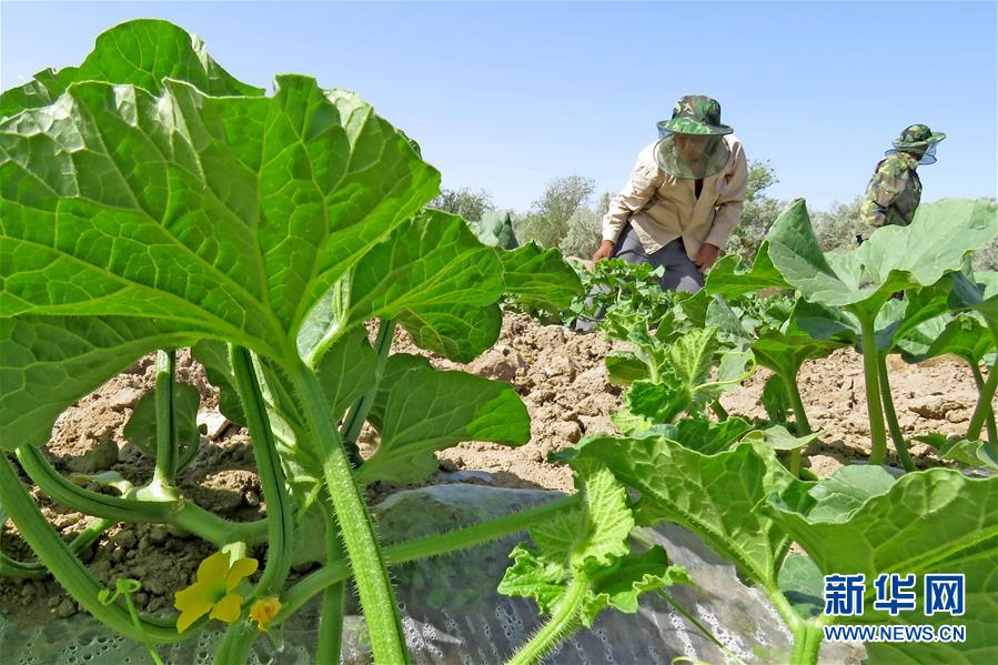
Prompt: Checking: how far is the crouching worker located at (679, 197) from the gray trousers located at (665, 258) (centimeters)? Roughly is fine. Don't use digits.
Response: thirty centimetres

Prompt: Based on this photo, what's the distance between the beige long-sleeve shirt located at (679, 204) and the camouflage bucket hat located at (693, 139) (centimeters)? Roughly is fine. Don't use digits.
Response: thirty-six centimetres

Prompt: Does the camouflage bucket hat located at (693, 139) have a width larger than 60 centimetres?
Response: no

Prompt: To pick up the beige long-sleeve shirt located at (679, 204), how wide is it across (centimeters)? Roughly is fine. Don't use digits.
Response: fifty-five centimetres

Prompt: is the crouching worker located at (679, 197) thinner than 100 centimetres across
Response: yes

